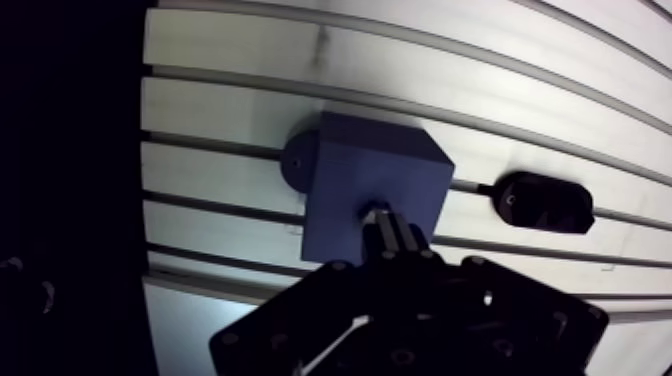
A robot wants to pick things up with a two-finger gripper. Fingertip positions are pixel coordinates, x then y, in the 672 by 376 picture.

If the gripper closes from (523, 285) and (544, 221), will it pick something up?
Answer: No

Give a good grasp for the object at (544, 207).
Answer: [[540, 232], [555, 171]]

